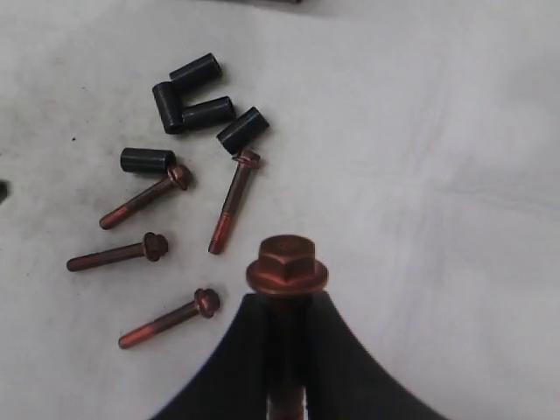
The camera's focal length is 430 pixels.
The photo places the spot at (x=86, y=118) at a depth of 321 millimetres.
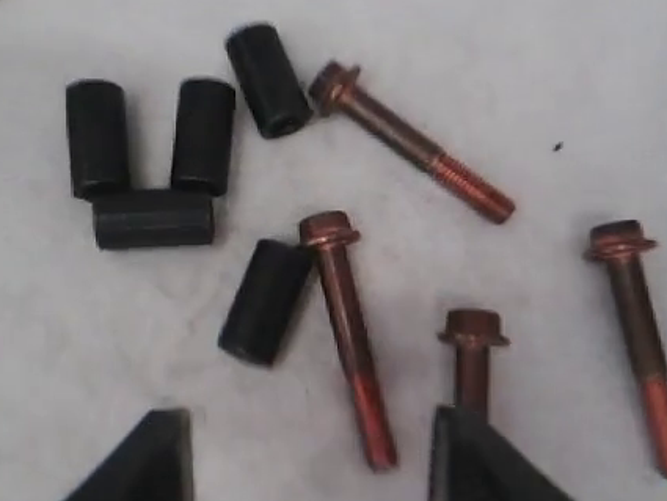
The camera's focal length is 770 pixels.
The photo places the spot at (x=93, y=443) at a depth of 212 millimetres.
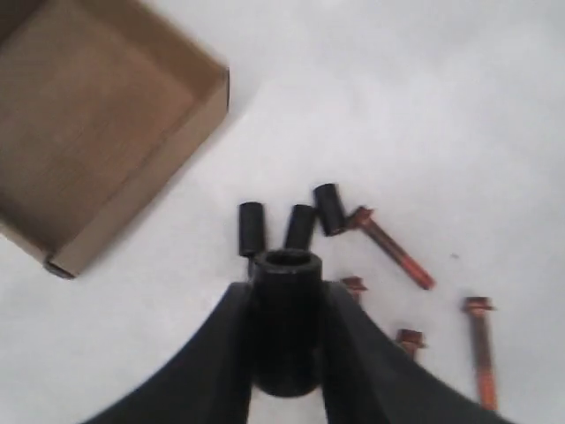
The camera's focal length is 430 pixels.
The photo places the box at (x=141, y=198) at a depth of 235 millimetres.
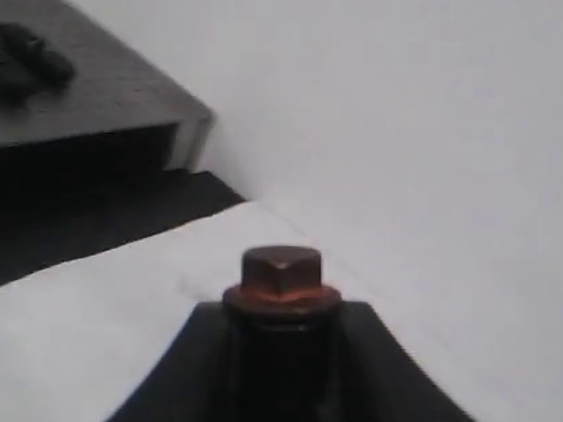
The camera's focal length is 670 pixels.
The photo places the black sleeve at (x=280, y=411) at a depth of 108 millimetres.
